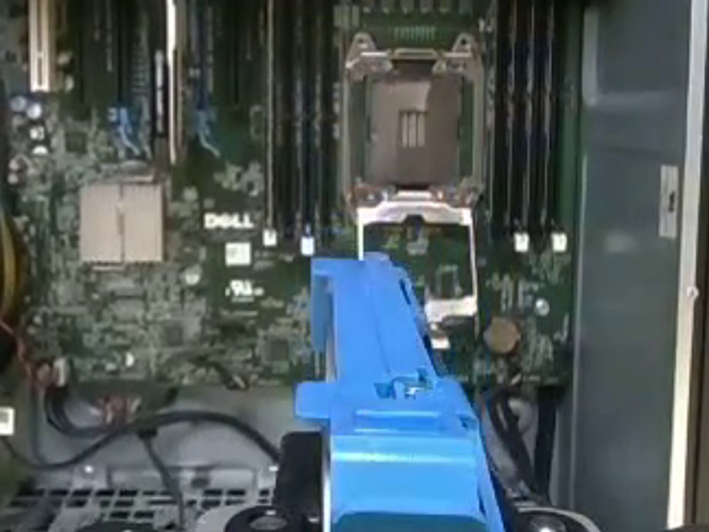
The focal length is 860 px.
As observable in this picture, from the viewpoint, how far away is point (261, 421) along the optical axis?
503 millimetres

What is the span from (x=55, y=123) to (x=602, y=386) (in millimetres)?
320

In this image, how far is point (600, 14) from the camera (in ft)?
1.50

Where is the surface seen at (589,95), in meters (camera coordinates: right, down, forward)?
(0.128, -0.093, 0.467)

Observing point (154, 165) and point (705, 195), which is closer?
point (705, 195)

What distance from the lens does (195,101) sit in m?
0.45

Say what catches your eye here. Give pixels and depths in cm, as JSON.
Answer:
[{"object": "motherboard", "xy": [268, 101], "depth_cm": 45.7}, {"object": "disk", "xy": [388, 412], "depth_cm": 12.0}]

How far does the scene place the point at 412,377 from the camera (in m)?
0.14

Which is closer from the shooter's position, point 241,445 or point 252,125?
point 252,125

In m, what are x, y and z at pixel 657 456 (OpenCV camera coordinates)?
(0.126, 0.079, 0.370)

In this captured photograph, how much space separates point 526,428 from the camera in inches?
20.65

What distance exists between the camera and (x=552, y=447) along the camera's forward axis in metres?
0.53

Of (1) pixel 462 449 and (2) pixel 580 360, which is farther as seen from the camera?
(2) pixel 580 360

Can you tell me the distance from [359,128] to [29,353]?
0.720 feet

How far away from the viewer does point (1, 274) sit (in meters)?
0.40

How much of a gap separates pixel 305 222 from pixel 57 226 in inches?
5.34

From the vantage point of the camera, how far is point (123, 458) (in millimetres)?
502

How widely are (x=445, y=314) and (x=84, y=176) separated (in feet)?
0.68
